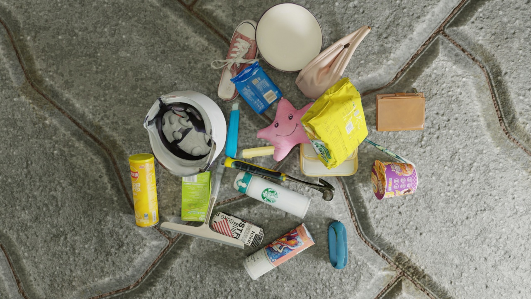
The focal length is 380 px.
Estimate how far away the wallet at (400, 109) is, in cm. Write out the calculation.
Edges: (376, 111), (425, 111)
Physical size across the line of sight ≈ 13.7 cm
Size in pixels = 425 - 376 = 49 px
Distance = focal length * physical size / size in pixels = 380 * 13.7 / 49 = 106.2 cm
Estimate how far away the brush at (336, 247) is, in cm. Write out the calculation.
Edges: (336, 220), (339, 269)
Physical size across the line of sight ≈ 14.2 cm
Size in pixels = sqrt((339 - 336)^2 + (269 - 220)^2) = 49 px
Distance = focal length * physical size / size in pixels = 380 * 14.2 / 49 = 110.1 cm
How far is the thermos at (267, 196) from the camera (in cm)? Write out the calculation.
Edges: (235, 178), (308, 209)
Physical size across the line of sight ≈ 23.1 cm
Size in pixels = sqrt((308 - 235)^2 + (209 - 178)^2) = 79 px
Distance = focal length * physical size / size in pixels = 380 * 23.1 / 79 = 111.1 cm
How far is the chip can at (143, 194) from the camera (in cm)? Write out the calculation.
Edges: (140, 153), (147, 226)
Physical size across the line of sight ≈ 21.9 cm
Size in pixels = sqrt((147 - 140)^2 + (226 - 153)^2) = 73 px
Distance = focal length * physical size / size in pixels = 380 * 21.9 / 73 = 114.0 cm
